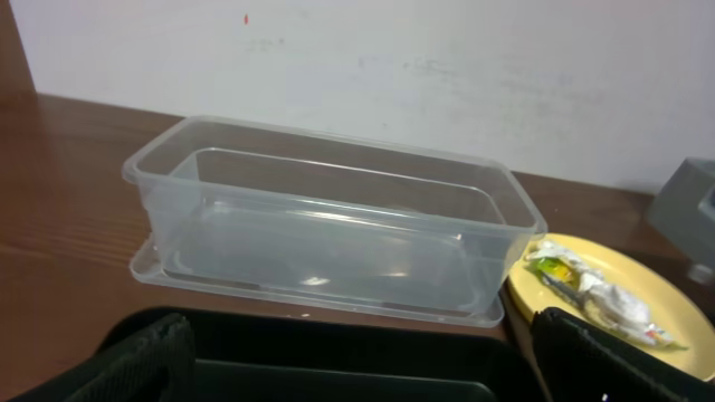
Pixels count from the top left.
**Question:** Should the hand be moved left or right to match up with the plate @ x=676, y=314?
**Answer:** right

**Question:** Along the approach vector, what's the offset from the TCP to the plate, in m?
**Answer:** 0.193

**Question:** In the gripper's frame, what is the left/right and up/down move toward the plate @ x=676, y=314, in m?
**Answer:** right 0.305 and down 0.178

